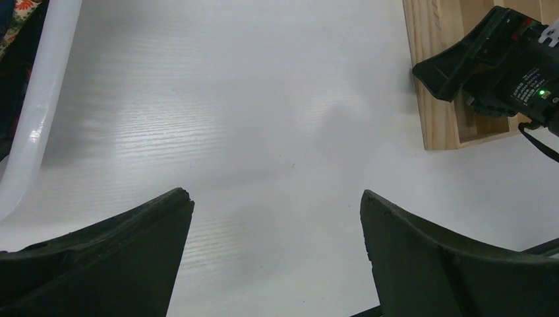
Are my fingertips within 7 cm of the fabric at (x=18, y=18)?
No

